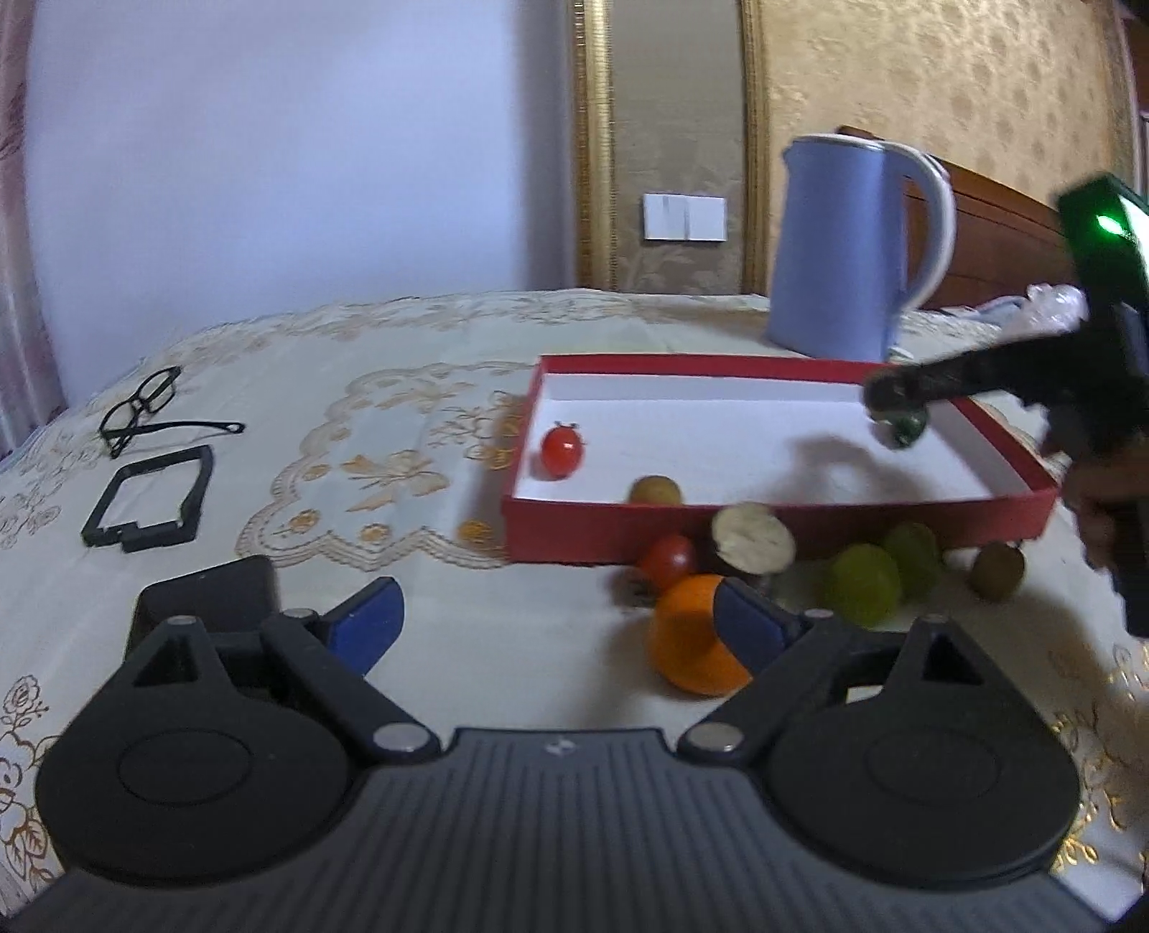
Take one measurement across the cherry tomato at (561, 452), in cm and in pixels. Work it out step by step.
True span ≈ 2.9 cm
Edges: (560, 478), (563, 425)
Span in the image = √((563 - 560)² + (478 - 425)²) = 53 px
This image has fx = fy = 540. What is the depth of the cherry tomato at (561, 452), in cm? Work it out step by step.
Distance from the camera = focal length × true span / span in the image = 540 × 2.9 / 53 = 29.5 cm
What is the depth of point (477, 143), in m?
0.89
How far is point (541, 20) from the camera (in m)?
0.79
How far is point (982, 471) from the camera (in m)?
0.28
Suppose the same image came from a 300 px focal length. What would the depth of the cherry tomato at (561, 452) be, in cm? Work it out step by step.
Distance from the camera = focal length × true span / span in the image = 300 × 2.9 / 53 = 16.4 cm
